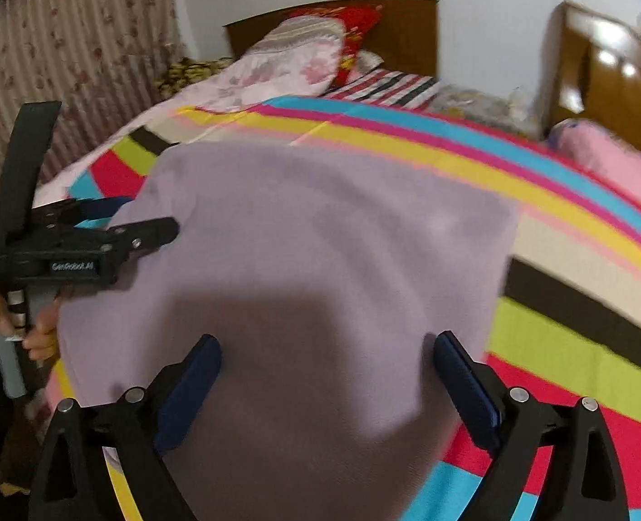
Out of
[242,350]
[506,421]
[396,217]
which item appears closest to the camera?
[506,421]

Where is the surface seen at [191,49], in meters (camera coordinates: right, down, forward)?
(-1.107, -1.782, 1.674)

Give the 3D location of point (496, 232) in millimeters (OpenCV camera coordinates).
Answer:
(102, -16, 139)

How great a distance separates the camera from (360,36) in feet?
3.308

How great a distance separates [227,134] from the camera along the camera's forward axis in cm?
37.5

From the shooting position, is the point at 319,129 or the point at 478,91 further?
the point at 478,91

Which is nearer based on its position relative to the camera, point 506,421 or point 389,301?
point 506,421

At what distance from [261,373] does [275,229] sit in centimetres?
7.6

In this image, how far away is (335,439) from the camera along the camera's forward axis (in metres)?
0.089

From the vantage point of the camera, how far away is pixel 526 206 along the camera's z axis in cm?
20.4

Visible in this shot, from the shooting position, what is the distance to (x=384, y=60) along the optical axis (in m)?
1.179

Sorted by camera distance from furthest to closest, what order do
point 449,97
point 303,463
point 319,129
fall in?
point 449,97, point 319,129, point 303,463

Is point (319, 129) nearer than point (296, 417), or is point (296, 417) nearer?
point (296, 417)

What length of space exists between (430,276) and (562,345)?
11.1 cm

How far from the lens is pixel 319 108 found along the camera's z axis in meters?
0.400

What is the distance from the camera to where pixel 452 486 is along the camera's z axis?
0.089m

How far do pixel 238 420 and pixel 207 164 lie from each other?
17.9 cm

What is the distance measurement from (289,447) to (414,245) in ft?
0.350

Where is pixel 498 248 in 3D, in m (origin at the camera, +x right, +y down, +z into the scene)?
(0.097, -0.007, 0.131)

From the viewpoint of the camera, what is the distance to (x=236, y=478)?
81mm

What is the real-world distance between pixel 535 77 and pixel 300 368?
1.532 metres

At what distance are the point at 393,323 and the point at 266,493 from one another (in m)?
0.088

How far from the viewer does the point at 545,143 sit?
74.6 centimetres
